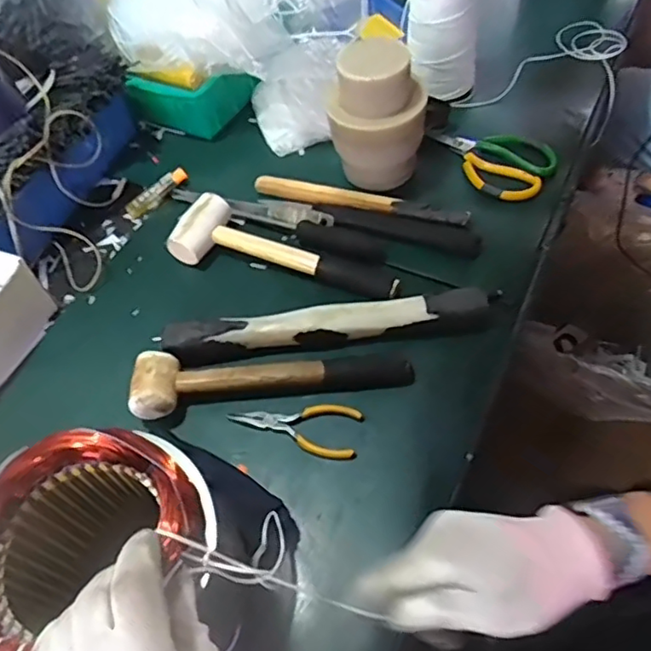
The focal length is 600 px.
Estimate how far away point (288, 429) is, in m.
0.551
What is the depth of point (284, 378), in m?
0.543
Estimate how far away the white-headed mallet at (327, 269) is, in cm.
65.3
